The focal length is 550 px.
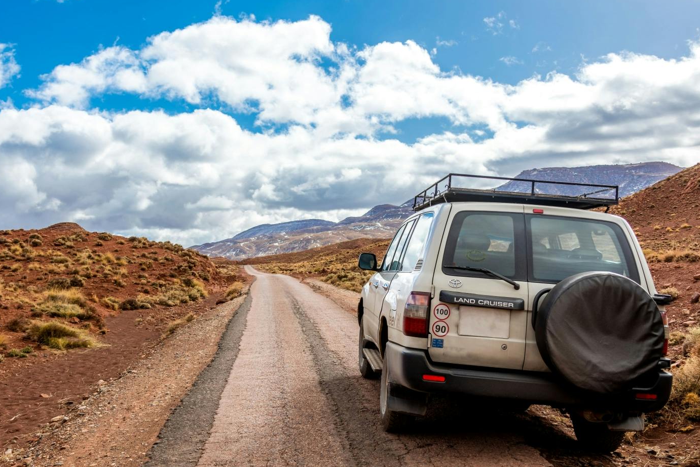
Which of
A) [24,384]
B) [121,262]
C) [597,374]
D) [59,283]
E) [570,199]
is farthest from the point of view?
[121,262]

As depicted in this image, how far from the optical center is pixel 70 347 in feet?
46.6

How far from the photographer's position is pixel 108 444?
584 cm

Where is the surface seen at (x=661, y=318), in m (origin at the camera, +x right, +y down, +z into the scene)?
(2.45, 0.68, 4.65)

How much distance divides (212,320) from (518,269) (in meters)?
14.8

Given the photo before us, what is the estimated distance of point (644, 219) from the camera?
58737 millimetres

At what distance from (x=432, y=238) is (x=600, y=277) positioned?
1.38 meters

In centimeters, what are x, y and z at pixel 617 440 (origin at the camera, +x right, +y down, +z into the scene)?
(243, 191, 535)

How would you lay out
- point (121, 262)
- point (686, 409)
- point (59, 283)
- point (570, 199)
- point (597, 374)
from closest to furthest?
point (597, 374)
point (570, 199)
point (686, 409)
point (59, 283)
point (121, 262)

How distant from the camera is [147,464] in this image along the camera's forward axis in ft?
16.6

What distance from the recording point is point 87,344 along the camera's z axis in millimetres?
14635

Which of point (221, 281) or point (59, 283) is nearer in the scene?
point (59, 283)

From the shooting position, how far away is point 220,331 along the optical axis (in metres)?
14.9

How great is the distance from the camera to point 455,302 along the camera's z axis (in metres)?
4.76

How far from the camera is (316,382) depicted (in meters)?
8.24

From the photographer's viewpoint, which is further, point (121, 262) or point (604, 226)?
point (121, 262)

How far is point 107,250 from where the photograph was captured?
36.4m

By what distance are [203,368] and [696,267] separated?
1381 centimetres

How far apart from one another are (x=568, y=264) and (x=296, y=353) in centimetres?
688

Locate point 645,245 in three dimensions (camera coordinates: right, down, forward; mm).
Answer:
(17439, 731, 34784)

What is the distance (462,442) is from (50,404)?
7018 millimetres

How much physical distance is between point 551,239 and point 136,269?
102 feet

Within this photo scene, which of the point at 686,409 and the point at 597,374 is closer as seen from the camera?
the point at 597,374
